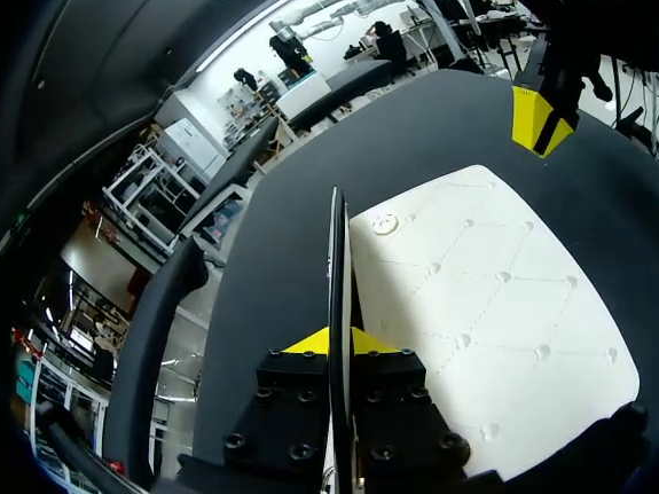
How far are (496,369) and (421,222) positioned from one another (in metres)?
0.161

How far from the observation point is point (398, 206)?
273 mm

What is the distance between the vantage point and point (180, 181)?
326.9 centimetres

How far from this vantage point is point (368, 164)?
39.0 cm

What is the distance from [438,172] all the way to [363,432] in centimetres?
29.2

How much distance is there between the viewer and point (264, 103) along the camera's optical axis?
4.475 m

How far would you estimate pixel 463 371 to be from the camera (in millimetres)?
132

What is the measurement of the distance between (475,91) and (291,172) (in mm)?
480

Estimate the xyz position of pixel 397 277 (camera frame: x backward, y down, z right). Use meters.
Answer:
(-0.216, 0.028, 0.062)

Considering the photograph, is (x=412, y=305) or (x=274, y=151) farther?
(x=274, y=151)

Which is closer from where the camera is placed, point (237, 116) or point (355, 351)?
point (355, 351)

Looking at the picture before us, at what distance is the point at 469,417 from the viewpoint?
11.0cm

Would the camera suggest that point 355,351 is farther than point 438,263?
No

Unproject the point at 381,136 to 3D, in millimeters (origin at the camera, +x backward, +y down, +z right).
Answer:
(-431, -215, 99)

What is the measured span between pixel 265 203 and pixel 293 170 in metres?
0.116

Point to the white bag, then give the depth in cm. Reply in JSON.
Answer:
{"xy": [488, 303], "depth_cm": 15.0}

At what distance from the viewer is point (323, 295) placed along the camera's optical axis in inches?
10.50

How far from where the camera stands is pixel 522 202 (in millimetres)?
173
